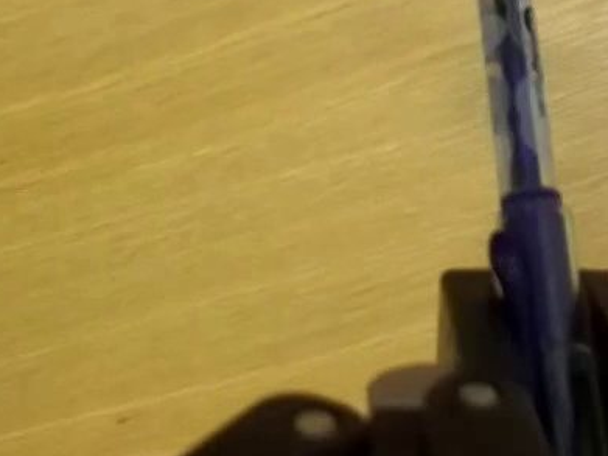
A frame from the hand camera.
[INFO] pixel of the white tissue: White tissue not found.
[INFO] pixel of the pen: (515,35)
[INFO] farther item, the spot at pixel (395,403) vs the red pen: Red pen not visible.
